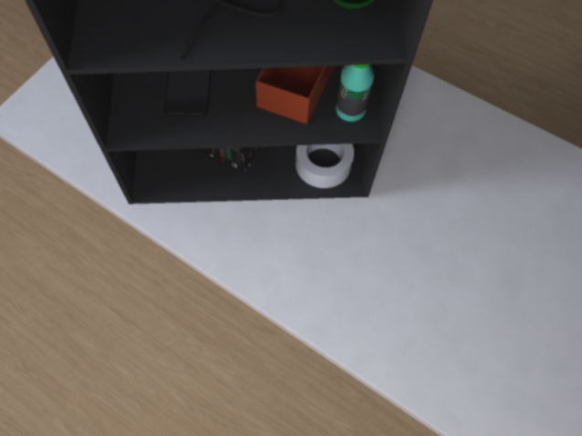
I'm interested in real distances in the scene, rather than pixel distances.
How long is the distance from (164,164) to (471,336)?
69.3 centimetres

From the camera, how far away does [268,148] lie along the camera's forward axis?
1.22 m

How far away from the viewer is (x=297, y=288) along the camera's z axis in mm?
1093

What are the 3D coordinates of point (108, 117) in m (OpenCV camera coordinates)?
(-0.322, -0.178, 0.990)

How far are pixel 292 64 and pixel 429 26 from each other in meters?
1.81

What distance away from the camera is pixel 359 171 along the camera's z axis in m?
1.20

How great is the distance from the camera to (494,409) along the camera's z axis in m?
1.01

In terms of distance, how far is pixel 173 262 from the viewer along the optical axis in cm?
193.0

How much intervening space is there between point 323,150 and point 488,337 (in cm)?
48.9

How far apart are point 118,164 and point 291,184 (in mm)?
349

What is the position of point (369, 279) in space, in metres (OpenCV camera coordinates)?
(0.150, 0.118, 1.106)

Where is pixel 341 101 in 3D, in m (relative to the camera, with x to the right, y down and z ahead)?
(0.085, -0.197, 0.969)

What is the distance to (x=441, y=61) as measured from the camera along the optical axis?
2333mm

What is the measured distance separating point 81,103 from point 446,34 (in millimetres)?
1908

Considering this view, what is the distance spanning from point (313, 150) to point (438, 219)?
29.3 centimetres

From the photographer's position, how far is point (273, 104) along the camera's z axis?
0.99m

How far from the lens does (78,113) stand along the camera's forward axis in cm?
125.2

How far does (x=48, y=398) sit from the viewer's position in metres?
1.73
